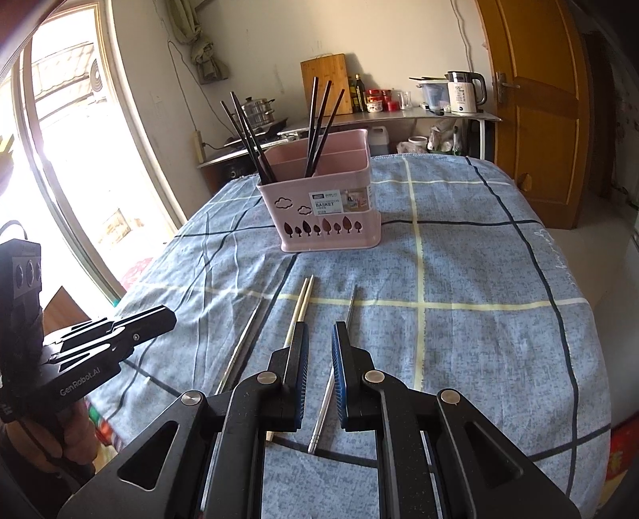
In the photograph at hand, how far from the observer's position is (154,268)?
0.445 m

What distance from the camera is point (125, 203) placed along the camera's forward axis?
2.849m

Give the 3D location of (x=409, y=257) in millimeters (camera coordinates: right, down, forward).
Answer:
(112, -13, 287)

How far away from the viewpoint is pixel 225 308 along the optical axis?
30.1cm

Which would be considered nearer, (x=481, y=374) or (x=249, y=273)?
(x=481, y=374)

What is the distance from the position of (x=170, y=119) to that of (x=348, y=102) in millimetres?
1156

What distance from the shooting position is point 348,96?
4.232 feet

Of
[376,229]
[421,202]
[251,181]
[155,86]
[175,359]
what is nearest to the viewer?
[175,359]

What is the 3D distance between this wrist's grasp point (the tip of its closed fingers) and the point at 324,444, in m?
0.108

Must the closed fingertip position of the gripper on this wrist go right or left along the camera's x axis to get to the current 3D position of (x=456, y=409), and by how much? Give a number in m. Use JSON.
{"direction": "right", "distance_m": 0.042}

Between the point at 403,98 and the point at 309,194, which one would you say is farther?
the point at 403,98

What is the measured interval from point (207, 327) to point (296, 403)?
25.3 centimetres

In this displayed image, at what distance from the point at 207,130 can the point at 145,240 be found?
6.402ft

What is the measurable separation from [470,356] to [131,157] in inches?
71.07

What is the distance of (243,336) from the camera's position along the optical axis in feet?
0.859

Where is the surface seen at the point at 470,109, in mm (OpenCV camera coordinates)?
(746, -773, 838)

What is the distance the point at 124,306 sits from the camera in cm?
36.9

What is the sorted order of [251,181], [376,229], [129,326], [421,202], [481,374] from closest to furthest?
1. [129,326]
2. [481,374]
3. [376,229]
4. [421,202]
5. [251,181]

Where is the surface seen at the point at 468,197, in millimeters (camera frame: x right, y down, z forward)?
(264, -125, 360)

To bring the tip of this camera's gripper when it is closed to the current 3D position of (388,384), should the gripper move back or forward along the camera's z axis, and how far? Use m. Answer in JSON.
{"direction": "back", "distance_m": 0.054}

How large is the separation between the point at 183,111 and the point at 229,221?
1386mm

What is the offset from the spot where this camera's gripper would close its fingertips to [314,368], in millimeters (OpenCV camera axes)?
(-4, 57, 87)

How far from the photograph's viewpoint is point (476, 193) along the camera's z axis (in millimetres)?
362

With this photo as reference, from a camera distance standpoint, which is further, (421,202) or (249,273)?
(421,202)

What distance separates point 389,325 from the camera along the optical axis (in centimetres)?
22.7

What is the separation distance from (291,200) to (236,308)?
15.4cm

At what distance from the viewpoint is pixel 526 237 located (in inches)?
9.88
